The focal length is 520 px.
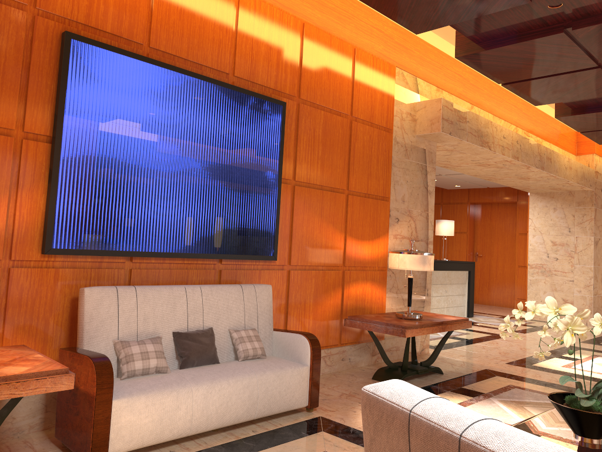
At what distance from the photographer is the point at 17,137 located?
3250 millimetres

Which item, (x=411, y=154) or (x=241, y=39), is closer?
(x=241, y=39)

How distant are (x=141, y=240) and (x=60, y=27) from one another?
4.99ft

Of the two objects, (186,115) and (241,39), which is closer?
(186,115)

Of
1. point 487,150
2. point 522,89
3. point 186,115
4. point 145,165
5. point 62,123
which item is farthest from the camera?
point 487,150

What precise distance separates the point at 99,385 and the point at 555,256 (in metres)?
10.5

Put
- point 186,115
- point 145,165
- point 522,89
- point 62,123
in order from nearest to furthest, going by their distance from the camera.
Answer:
1. point 62,123
2. point 145,165
3. point 186,115
4. point 522,89

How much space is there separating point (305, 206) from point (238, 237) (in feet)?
2.97

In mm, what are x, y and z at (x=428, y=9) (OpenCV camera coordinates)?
(1058, -1620, 4309)

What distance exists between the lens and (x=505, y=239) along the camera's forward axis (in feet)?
44.4

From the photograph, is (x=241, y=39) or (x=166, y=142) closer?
(x=166, y=142)

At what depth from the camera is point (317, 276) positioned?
203 inches

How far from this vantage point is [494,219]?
13776 mm

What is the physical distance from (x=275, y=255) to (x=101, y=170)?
1.73 meters

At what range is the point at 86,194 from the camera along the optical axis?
3473 mm

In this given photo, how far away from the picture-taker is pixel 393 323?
4.81m

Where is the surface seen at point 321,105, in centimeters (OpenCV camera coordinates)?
(21, -100, 523)

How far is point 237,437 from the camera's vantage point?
11.2 feet

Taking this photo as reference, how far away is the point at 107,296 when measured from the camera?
3359 millimetres

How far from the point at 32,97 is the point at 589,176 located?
34.0 feet

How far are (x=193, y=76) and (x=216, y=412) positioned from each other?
8.11 feet

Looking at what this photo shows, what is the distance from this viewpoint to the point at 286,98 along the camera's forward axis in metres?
4.88

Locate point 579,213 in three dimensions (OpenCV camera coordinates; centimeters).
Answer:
(577, 17, 1080)
